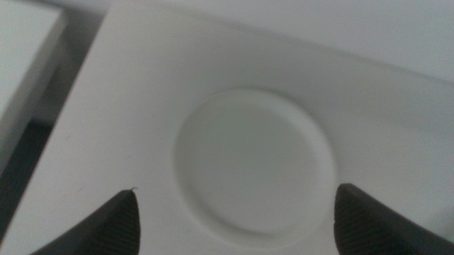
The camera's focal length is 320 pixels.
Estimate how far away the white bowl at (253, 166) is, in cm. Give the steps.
Real span ≈ 20.3 cm
Opposite edges: (174, 168), (335, 168)
Apparent span = 335 − 174 = 161 px
Depth = focal length × real span ÷ apparent span = 320 × 20.3 ÷ 161 = 40.3 cm
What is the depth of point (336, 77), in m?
0.481
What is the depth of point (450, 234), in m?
0.399
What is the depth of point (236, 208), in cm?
36.6
